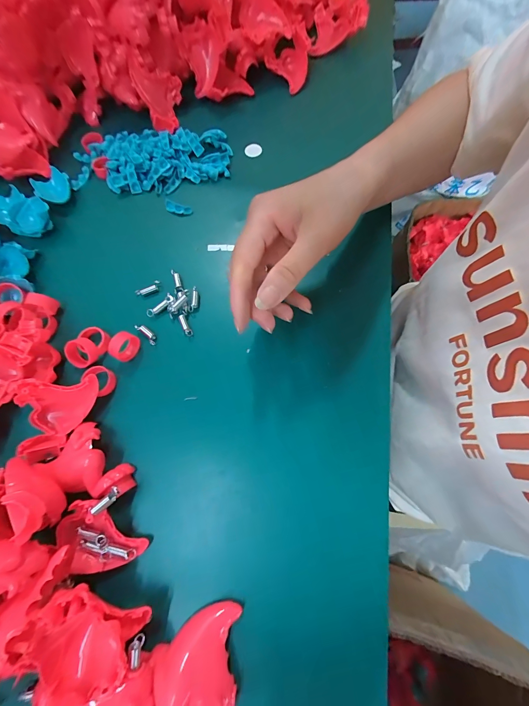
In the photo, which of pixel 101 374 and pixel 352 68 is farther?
pixel 352 68

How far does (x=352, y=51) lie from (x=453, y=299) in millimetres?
407

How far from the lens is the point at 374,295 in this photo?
287 millimetres

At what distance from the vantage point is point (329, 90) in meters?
0.41

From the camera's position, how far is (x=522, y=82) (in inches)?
7.77

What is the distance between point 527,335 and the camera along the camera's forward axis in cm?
17.0

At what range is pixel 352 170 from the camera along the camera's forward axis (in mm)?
204

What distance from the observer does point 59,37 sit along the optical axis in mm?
352

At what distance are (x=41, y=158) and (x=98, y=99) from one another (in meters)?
0.11

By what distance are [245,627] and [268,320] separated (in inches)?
8.73

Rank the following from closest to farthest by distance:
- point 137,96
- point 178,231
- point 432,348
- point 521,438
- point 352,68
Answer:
point 521,438, point 432,348, point 178,231, point 137,96, point 352,68

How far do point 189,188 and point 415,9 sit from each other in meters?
1.52

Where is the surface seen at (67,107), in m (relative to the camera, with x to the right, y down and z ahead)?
(-0.251, -0.312, 0.378)

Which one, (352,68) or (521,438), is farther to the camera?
(352,68)

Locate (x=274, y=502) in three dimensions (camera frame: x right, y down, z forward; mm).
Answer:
(8, 130, 259)

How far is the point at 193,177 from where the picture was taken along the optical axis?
0.34 meters

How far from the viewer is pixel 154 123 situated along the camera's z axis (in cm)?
35.6

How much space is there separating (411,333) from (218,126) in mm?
340

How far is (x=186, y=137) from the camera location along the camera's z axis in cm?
35.8

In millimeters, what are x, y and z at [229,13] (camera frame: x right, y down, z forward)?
(-42, -411, 360)

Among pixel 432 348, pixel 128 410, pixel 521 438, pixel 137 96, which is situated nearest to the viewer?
pixel 521 438

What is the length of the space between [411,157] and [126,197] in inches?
11.63

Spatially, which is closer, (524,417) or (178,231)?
(524,417)
